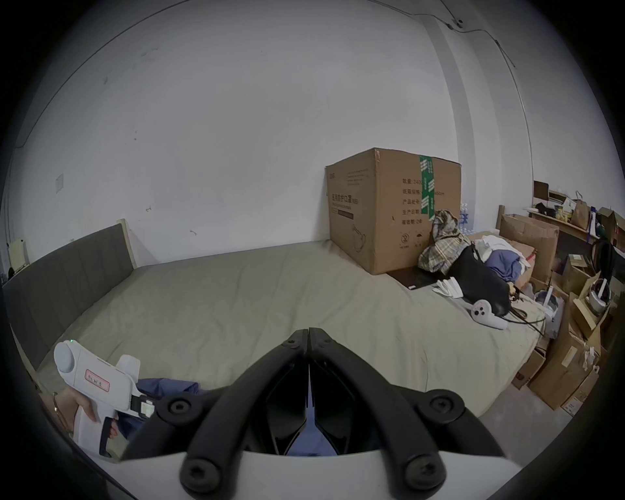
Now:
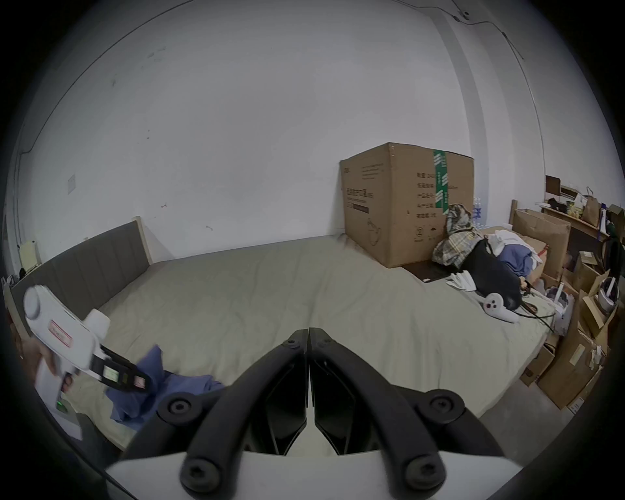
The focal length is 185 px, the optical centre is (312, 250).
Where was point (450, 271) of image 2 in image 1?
[436, 278]
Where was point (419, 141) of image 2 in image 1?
[406, 147]
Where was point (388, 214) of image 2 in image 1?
[373, 220]
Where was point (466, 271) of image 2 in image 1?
[452, 278]
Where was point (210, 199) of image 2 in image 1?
[194, 203]
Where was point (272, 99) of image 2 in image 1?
[260, 103]
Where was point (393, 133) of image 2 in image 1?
[380, 139]
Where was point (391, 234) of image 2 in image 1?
[376, 240]
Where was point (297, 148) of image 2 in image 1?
[283, 153]
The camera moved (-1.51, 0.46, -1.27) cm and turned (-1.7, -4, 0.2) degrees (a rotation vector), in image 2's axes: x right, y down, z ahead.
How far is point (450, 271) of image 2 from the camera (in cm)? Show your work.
In image 1: (436, 278)
Lens distortion: too large to triangulate
Depth by eye ≈ 61.2 cm
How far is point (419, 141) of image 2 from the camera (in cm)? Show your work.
In image 1: (406, 147)
Lens distortion: too large to triangulate
Depth by eye ≈ 114.2 cm
